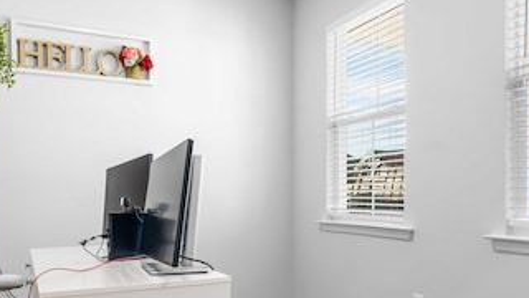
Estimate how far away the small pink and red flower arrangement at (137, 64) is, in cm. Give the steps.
Opposite edges: (118, 60), (153, 60)
True size ≈ 25.1 cm
Size in pixels = 153 − 118 = 35 px
Focal length ≈ 510 px
Depth = focal length × true size ÷ size in pixels = 510 × 25.1 ÷ 35 = 365.7 cm
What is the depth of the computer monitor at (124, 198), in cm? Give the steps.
Opposite edges: (152, 154), (103, 234)
True size ≈ 40.0 cm
Size in pixels = √((152 − 103)² + (234 − 154)²) = 94 px
Depth = focal length × true size ÷ size in pixels = 510 × 40.0 ÷ 94 = 217.0 cm
